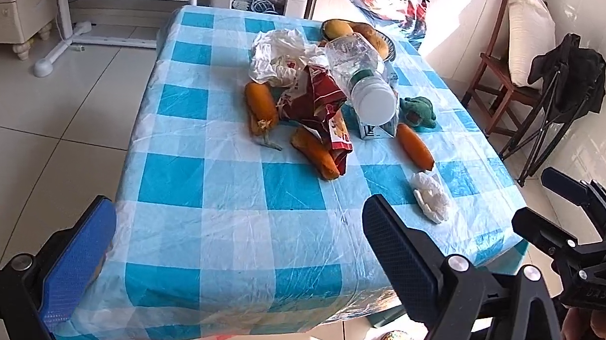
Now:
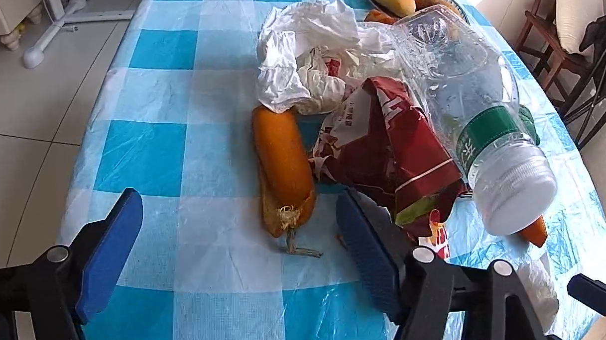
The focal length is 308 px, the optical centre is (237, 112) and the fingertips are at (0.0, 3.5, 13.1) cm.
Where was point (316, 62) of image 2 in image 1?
[282, 63]
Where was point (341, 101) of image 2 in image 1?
[293, 79]
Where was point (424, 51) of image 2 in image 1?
[339, 54]
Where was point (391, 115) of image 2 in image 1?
[314, 77]
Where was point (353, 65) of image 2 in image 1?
[301, 63]
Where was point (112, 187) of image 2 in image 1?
[168, 113]
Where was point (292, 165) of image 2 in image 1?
[265, 103]
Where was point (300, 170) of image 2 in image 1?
[269, 106]
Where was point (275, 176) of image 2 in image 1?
[257, 109]
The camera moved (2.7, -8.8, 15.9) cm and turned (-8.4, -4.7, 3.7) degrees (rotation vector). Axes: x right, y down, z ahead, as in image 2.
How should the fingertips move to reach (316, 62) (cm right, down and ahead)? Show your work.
In image 1: (282, 63)
Lens distortion: small
Without the rotation = (282, 63) rotated by (8.4, 4.7, -3.7) degrees = (305, 10)
Shift in y = 10 − 62 = -52 px
Pixels from centre = 10 − 112 = -102 px
Depth = (focal length × move down − pixels from centre × move ahead) / shift = (308 × (-8.8) − (-102) × 15.9) / (-52) = (-2710.4 − (-1621.8)) / (-52) = -1088.6 / (-52) = 20.9 cm
Right of the camera ≈ 5.6 cm
Down from the camera ≈ -3.5 cm
From the fingertips = (right, down, depth) − fingertips = (5.6, -3.5, 20.9) − (0.0, 3.5, 13.1) = (5.6, -7.0, 7.8) cm
Is that point where the fingertips would close? no
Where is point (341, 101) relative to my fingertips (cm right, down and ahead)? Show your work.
In image 1: (293, 79)
Lens distortion: small
Without the rotation = (293, 79) rotated by (8.4, 4.7, -3.7) degrees = (318, 27)
Shift in y = 27 − 101 = -74 px
Pixels from centre = 27 − 112 = -85 px
Depth = (focal length × move down − pixels from centre × move ahead) / shift = (308 × (-8.8) − (-85) × 15.9) / (-74) = (-2710.4 − (-1351.5)) / (-74) = -1358.9 / (-74) = 18.4 cm
Right of the camera ≈ 6.5 cm
Down from the camera ≈ -0.7 cm
From the fingertips = (right, down, depth) − fingertips = (6.5, -0.7, 18.4) − (0.0, 3.5, 13.1) = (6.5, -4.2, 5.3) cm
Is that point where the fingertips would close? no
